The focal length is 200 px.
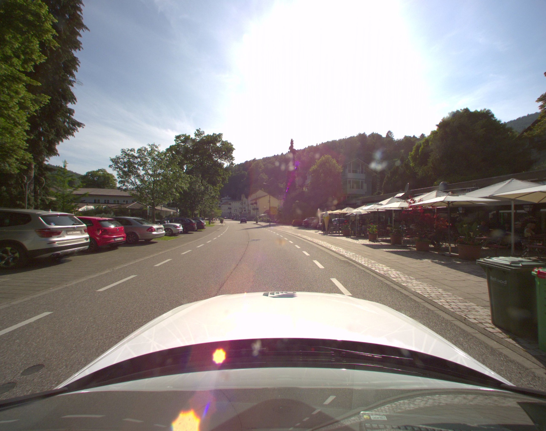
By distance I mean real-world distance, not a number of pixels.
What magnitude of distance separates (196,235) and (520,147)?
4061cm

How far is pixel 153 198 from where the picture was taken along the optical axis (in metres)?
14.1

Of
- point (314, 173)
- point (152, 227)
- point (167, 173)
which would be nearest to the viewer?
point (152, 227)

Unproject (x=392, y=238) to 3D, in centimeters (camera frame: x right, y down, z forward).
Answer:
(631, 131, 1115)

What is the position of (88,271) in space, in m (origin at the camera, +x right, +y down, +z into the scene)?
(-5.30, 1.60, 5.76)

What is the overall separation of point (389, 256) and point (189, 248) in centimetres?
899

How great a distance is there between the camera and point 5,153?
10838mm

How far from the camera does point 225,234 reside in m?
19.1

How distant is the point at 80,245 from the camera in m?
6.86

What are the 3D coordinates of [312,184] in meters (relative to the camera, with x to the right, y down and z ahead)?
(6.99, -5.81, 40.25)

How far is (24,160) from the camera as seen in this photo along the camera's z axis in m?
12.9

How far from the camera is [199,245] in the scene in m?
11.4

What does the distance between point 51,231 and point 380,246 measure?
12658 millimetres

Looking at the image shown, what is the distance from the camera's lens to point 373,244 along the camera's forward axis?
10842 millimetres

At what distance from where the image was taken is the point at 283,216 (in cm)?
5147

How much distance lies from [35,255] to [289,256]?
765 centimetres

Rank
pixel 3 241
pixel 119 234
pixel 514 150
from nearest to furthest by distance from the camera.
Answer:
1. pixel 3 241
2. pixel 119 234
3. pixel 514 150

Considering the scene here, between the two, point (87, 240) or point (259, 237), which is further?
point (259, 237)

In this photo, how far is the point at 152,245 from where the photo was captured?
10875mm

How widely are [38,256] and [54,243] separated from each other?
1.46 ft

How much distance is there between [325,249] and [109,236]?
938 cm

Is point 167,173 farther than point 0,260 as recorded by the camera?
Yes

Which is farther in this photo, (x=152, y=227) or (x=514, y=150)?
(x=514, y=150)
